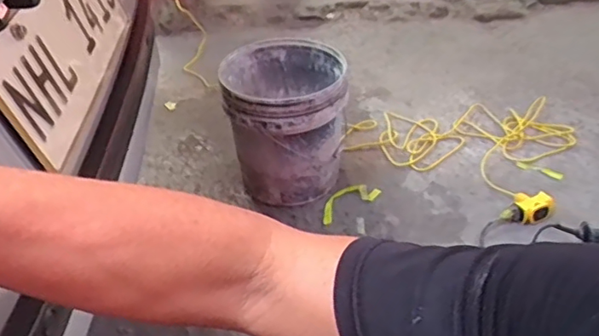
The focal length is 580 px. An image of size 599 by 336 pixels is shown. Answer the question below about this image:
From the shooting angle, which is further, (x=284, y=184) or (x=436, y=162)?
(x=436, y=162)

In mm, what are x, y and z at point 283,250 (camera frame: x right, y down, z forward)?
(-10, 50, 349)

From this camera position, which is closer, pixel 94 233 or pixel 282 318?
pixel 94 233

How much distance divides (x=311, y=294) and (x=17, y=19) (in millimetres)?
434

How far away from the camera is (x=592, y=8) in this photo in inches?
79.83

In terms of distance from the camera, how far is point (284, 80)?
149.3cm

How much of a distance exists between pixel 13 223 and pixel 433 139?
1395 mm

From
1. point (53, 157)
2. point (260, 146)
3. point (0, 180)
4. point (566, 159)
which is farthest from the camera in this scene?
point (566, 159)

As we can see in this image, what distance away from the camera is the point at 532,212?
126.7 centimetres

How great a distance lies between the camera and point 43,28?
2.011 ft

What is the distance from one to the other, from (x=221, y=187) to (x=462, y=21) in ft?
3.79

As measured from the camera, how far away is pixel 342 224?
1388 millimetres

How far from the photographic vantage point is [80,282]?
0.30 metres

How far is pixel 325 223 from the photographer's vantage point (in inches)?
54.62

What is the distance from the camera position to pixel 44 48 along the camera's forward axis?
608 millimetres

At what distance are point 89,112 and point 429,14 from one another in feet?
5.99

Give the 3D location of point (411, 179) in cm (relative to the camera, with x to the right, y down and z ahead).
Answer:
(28.1, 2.8, 143.3)

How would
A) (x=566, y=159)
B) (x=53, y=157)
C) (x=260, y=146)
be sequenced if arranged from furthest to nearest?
1. (x=566, y=159)
2. (x=260, y=146)
3. (x=53, y=157)

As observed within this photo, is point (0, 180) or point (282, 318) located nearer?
point (0, 180)

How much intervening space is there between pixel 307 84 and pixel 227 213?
115.1 cm

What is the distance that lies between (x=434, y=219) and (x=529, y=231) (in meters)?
0.21

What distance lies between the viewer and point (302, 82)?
1.46m

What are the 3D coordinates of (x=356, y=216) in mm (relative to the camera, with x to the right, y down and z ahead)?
(138, 117, 1389)
